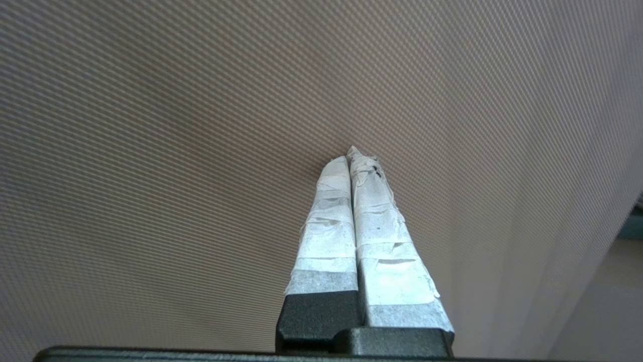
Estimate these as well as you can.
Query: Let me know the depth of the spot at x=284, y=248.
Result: Approximately 194mm.
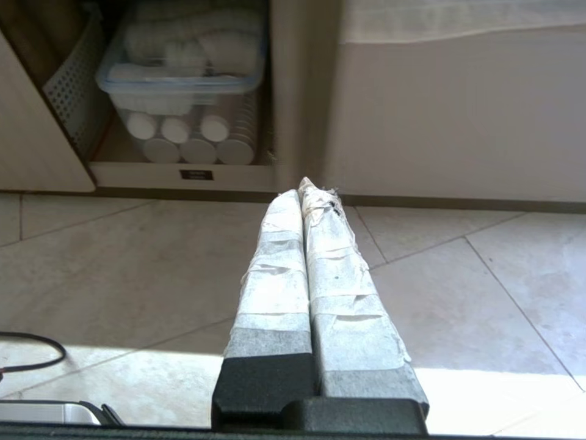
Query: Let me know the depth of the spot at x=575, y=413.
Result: Approximately 671mm.
